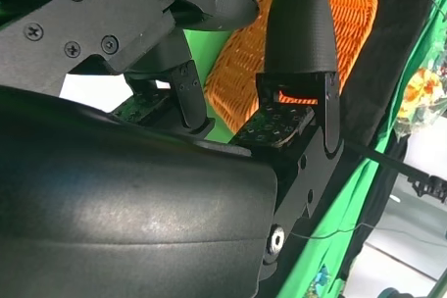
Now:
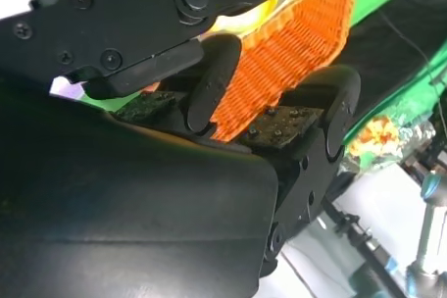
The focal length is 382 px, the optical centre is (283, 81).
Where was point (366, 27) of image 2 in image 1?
out of view
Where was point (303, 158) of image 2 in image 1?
on the gripper
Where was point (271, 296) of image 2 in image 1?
[377, 288]
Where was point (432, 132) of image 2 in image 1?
out of view
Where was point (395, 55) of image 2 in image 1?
[401, 7]
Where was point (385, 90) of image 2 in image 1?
[408, 43]
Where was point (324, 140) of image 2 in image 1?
on the gripper
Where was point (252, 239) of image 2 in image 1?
on the gripper
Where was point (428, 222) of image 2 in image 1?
out of view
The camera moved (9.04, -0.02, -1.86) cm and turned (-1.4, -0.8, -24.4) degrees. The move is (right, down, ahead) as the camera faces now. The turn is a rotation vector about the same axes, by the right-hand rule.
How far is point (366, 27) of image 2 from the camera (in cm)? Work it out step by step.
In image 1: out of view, so can't triangulate
Depth ≈ 112.2 cm
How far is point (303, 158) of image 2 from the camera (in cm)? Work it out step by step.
In image 1: it moves with the camera, so can't triangulate
Depth ≈ 9.8 cm
